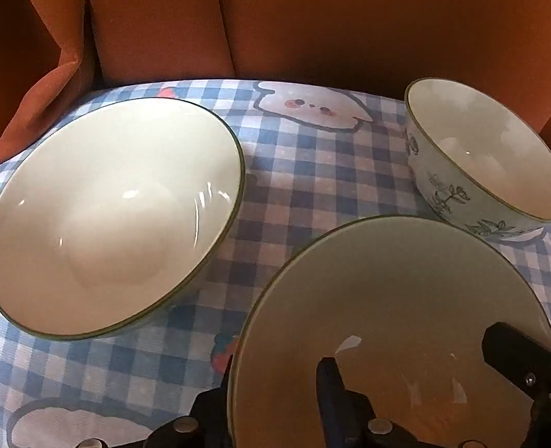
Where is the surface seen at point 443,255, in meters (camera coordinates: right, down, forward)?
(0.065, 0.010, 0.112)

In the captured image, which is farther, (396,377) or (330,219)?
(330,219)

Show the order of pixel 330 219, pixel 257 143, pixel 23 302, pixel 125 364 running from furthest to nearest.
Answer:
pixel 257 143
pixel 330 219
pixel 125 364
pixel 23 302

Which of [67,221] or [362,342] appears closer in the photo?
[362,342]

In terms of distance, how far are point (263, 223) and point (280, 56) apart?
0.173 m

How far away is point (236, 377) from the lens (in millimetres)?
76

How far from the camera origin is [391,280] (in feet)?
0.381

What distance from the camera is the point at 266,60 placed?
27.1 centimetres

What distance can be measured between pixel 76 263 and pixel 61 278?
1.6cm

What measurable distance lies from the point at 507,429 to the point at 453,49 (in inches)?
11.27

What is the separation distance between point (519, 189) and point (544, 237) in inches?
2.86

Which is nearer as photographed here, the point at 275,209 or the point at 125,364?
the point at 125,364

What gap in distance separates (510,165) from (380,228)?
165 mm

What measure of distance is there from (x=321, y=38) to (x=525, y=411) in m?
0.291

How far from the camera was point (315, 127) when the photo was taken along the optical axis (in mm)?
247

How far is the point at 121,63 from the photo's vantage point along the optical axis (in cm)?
25.7

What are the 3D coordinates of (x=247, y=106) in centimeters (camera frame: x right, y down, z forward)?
(-2.4, -10.0, 25.8)

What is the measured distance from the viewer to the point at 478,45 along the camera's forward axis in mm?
210

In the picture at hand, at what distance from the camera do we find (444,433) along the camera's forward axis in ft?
0.325

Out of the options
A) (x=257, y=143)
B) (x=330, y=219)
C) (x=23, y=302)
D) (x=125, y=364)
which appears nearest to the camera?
(x=23, y=302)

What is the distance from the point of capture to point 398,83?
273 mm

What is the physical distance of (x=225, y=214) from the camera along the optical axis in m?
0.113

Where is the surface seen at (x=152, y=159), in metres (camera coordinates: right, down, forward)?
(-0.064, -0.036, 0.158)
